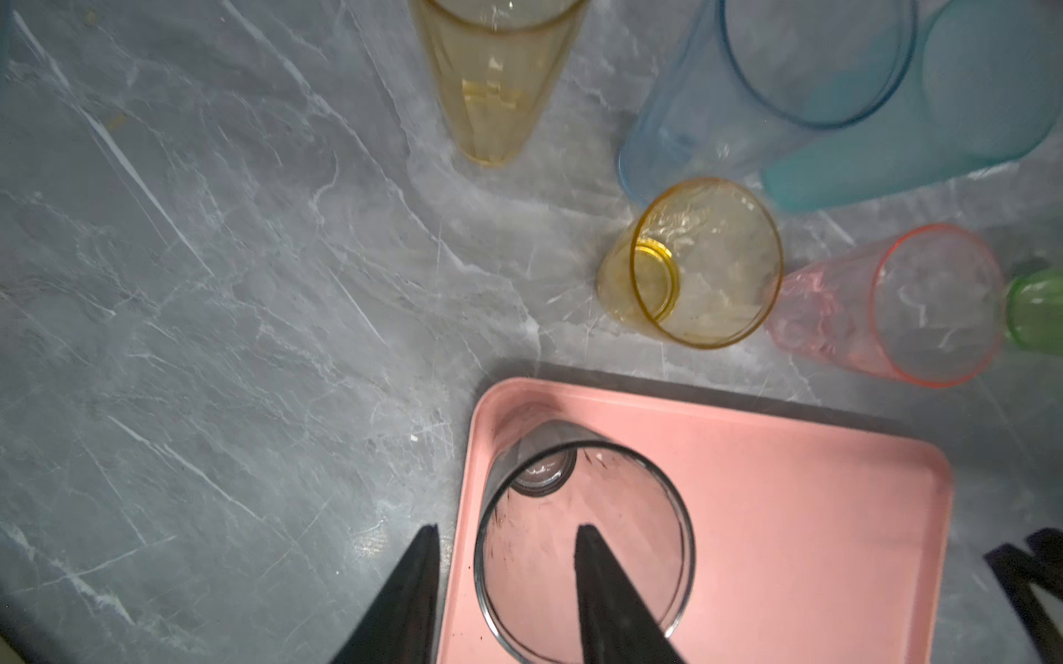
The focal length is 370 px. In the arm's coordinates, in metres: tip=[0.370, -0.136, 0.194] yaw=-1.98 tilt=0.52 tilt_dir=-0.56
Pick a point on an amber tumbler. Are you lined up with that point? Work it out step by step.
Amber tumbler: at (496, 45)
Where the gripper would land: (498, 491)
Error right in the image ≈ 0.001 m
Error up in the image ≈ 0.157 m
Image right, in the arm's axes = (cos(yaw), sin(yaw)) = (cos(-1.98), sin(-1.98)) = (-0.398, -0.917)
Image up, in the arm's axes = (-sin(yaw), cos(yaw)) = (0.917, -0.398)
Move = error right · image right + error up · image up = 0.001 · (-0.398, -0.917) + 0.157 · (0.917, -0.398) = (0.144, -0.063) m
New position = tip + move = (0.370, -0.136) + (0.144, -0.063) = (0.514, -0.199) m
Distance to move = √(0.144² + (-0.063)²) = 0.157 m
Lined up (within 0.02 m)? 0.157 ≥ 0.02, so no
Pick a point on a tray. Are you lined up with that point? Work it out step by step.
Tray: at (817, 506)
Where the gripper would land: (498, 491)
Error right in the image ≈ 0.261 m
Error up in the image ≈ -0.068 m
Image right, in the arm's axes = (cos(yaw), sin(yaw)) = (cos(-1.98), sin(-1.98)) = (-0.398, -0.917)
Image up, in the arm's axes = (-sin(yaw), cos(yaw)) = (0.917, -0.398)
Move = error right · image right + error up · image up = 0.261 · (-0.398, -0.917) + (-0.068) · (0.917, -0.398) = (-0.166, -0.212) m
New position = tip + move = (0.370, -0.136) + (-0.166, -0.212) = (0.204, -0.348) m
Distance to move = √((-0.166)² + (-0.212)²) = 0.269 m
Lined up (within 0.02 m)? 0.269 ≥ 0.02, so no
